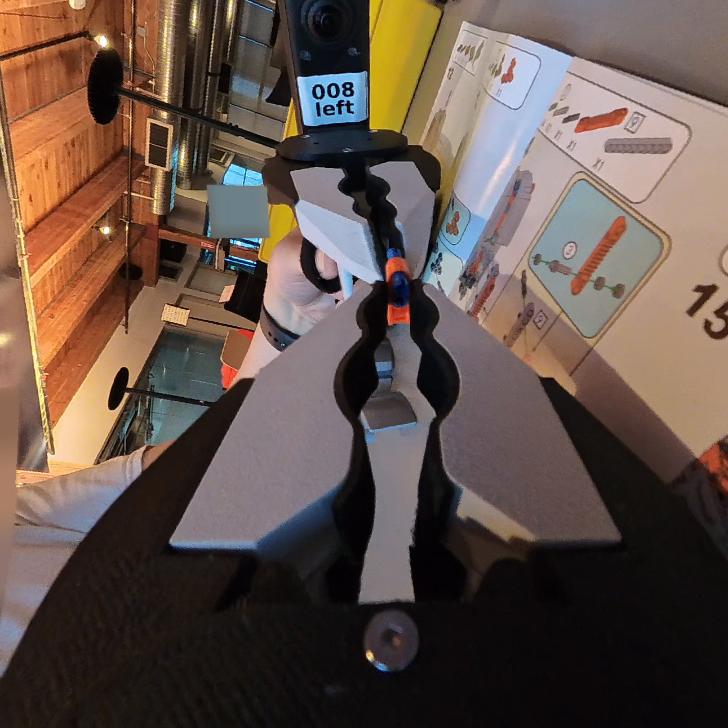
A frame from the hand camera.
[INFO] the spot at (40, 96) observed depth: 4.699 metres
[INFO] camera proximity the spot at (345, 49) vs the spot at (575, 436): The spot at (575, 436)
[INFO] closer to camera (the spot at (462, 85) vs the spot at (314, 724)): The spot at (314, 724)
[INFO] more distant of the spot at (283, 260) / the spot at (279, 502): The spot at (283, 260)
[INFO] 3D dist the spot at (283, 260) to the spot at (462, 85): 0.144 metres
